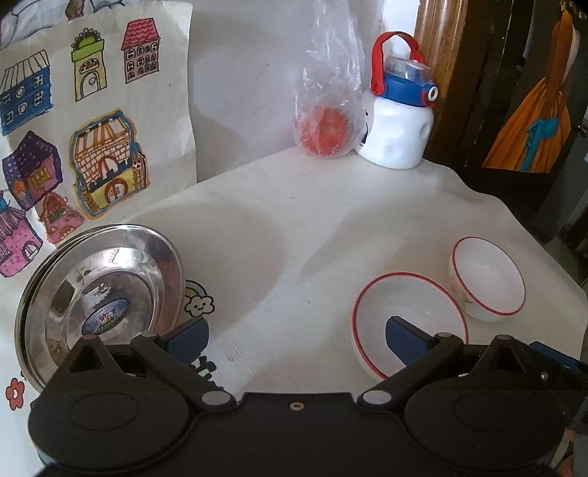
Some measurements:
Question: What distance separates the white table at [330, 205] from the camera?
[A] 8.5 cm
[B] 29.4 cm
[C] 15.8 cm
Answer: [B]

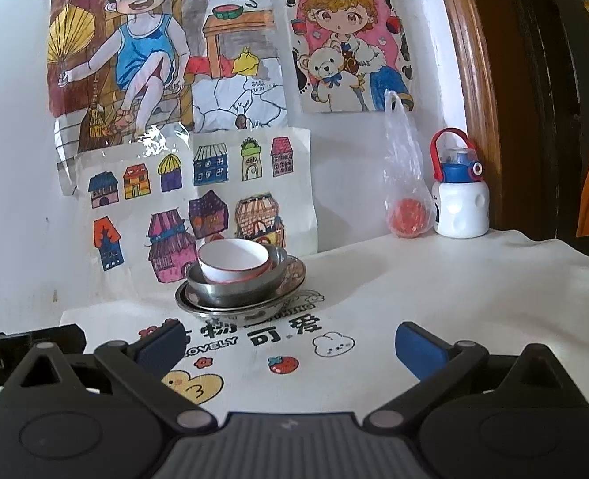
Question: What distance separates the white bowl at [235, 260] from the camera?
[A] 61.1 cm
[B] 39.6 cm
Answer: [B]

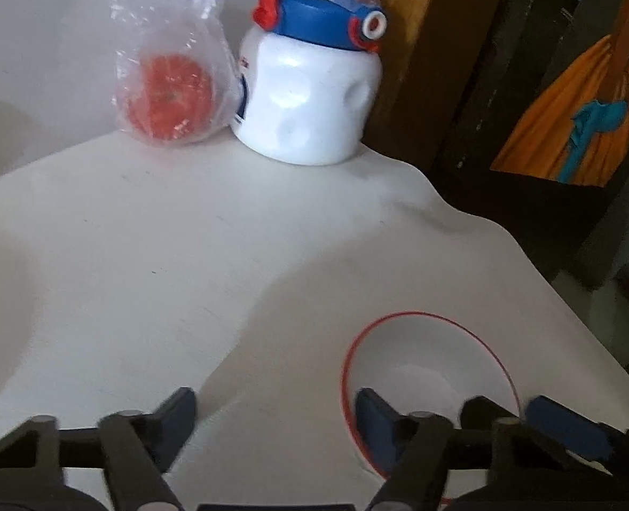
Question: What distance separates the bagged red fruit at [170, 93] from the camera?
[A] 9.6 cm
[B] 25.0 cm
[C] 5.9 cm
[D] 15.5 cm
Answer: [B]

